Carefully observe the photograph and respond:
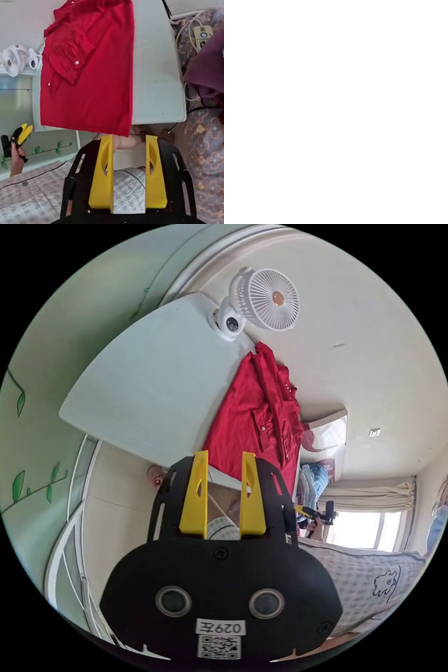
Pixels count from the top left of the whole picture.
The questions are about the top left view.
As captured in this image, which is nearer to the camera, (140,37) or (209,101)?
(140,37)

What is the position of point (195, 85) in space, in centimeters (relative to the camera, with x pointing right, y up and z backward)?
(11.3, 4.2, -13.5)

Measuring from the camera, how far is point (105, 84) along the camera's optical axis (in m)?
0.267

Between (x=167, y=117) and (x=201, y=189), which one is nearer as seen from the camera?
(x=167, y=117)

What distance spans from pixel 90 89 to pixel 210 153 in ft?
1.422

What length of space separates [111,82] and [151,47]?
11.2cm

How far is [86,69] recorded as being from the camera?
309mm

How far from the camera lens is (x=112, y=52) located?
258mm

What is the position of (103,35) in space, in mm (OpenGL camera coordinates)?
(-26, 202, -280)

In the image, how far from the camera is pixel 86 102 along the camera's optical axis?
0.306 metres

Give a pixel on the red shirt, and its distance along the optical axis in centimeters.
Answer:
[89,61], 30.3 centimeters

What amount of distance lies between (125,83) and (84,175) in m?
0.196

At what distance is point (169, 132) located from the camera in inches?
33.64

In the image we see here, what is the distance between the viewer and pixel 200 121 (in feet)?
1.074

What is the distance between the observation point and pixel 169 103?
177mm

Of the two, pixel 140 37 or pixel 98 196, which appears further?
pixel 140 37

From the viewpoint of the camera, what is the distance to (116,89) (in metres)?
0.248

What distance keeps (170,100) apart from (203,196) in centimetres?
44.4
